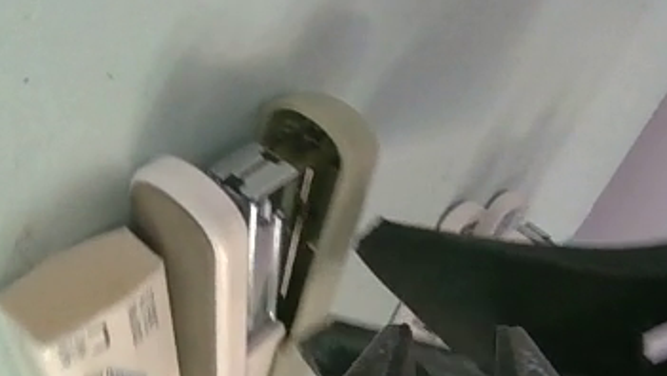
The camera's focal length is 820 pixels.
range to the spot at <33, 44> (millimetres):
147
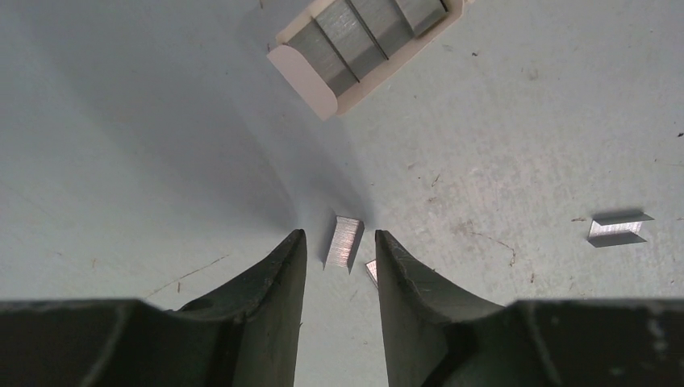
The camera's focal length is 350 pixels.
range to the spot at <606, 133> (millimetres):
147
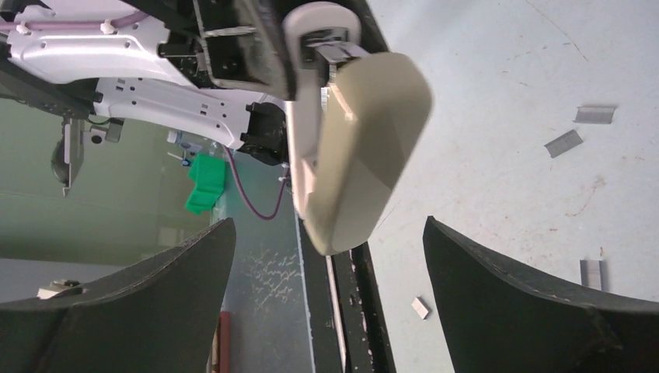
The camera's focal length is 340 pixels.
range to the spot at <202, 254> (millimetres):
109
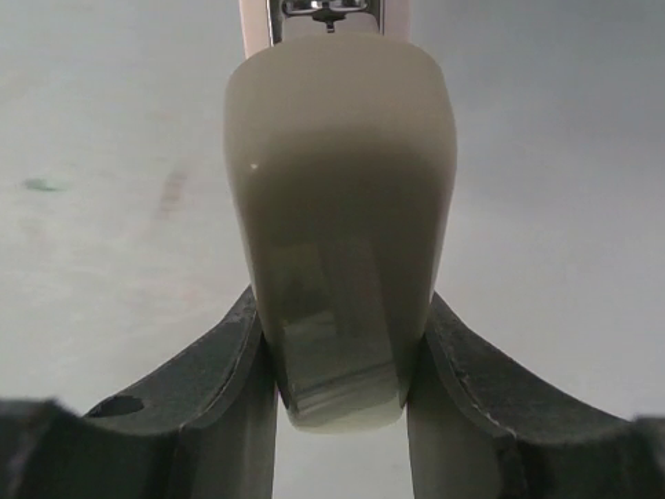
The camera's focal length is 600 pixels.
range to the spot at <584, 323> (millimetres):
213
